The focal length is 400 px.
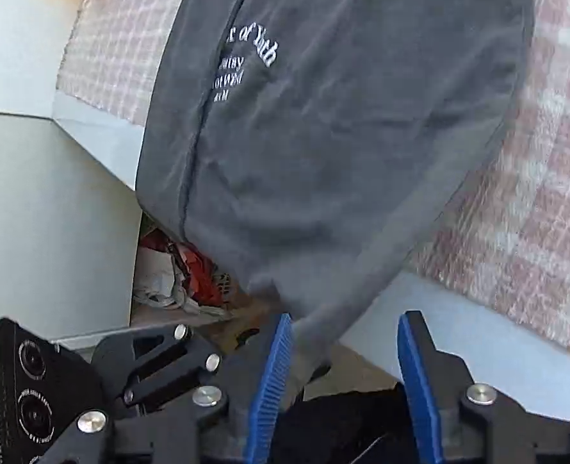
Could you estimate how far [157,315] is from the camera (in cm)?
121.4

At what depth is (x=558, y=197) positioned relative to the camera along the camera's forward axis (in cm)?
14.3

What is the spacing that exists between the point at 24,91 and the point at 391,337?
893 mm

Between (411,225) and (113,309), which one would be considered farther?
(113,309)

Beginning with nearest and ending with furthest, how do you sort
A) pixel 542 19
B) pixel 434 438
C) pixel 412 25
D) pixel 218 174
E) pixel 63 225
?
pixel 434 438
pixel 542 19
pixel 412 25
pixel 218 174
pixel 63 225

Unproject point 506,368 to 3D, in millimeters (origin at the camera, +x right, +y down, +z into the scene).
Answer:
(103, 67, 159)

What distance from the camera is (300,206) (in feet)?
0.778

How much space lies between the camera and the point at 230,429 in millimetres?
72

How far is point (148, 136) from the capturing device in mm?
360

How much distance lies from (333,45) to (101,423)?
222 mm

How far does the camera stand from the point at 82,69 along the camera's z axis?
0.567 meters

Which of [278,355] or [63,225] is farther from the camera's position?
[63,225]

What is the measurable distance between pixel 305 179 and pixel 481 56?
123 millimetres

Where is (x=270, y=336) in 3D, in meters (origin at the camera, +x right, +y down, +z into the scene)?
(-0.004, 0.028, 0.103)

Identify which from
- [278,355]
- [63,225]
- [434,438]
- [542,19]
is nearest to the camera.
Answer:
[434,438]

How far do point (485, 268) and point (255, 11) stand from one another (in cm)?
24.0

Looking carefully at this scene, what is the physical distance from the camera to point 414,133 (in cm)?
19.2

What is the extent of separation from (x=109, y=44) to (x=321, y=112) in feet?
1.436

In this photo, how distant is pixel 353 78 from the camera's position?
0.216 m

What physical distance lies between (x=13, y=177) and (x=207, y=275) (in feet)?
2.185

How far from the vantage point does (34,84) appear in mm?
709

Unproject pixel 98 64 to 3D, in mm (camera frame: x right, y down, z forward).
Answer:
(-291, -245, 510)

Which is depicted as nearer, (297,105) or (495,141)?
(495,141)
